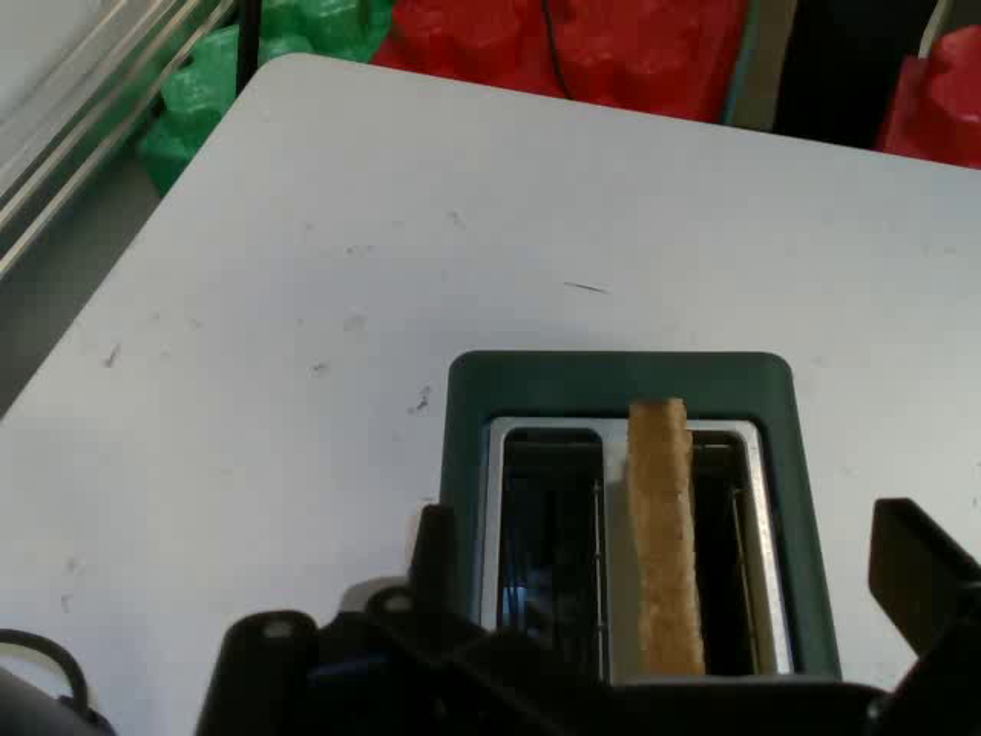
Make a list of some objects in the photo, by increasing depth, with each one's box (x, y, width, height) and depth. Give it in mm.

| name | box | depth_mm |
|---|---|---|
| bread slice | [627, 399, 78, 277] | 273 |
| red plastic block | [878, 26, 103, 143] | 717 |
| green plastic block | [136, 0, 258, 195] | 793 |
| red plastic block | [374, 0, 374, 121] | 824 |

